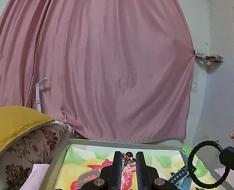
Prompt: Give me the range from the camera to pixel (178, 62).
1) 4 feet
2) 10 feet
3) 6 feet
4) 15 feet
Response: 1

Prompt: How much distance separates the camera from pixel (45, 24)?
1) 4 feet
2) 7 feet
Response: 1

Prompt: Depth estimate for pixel (184, 77), please.
1) 3 feet
2) 2 feet
3) 6 feet
4) 4 feet
Response: 4

Prompt: Report the depth value at pixel (59, 76).
1) 8 feet
2) 4 feet
Response: 2

